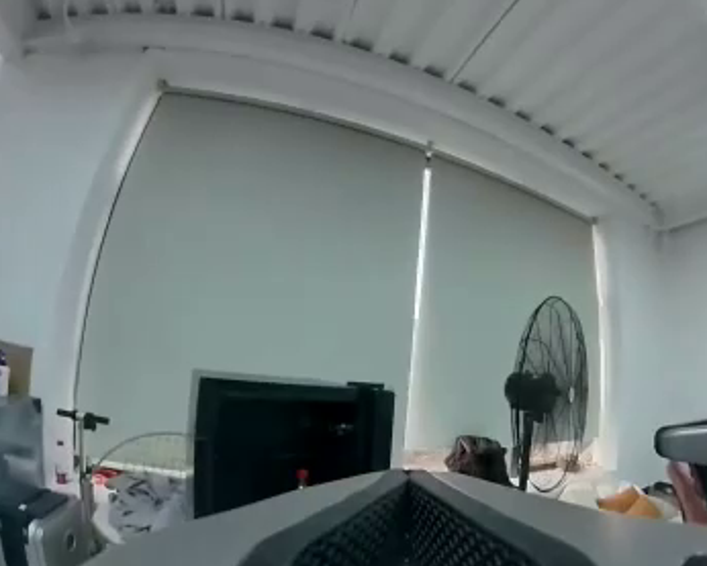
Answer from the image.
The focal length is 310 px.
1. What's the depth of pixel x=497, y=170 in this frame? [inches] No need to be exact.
81 inches
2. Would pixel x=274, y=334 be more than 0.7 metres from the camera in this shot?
Yes
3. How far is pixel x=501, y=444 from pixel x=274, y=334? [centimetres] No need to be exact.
156 centimetres
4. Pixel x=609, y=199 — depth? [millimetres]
2151 millimetres
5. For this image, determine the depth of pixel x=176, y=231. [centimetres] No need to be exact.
154 centimetres
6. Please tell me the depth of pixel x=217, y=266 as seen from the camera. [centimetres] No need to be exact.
155 centimetres
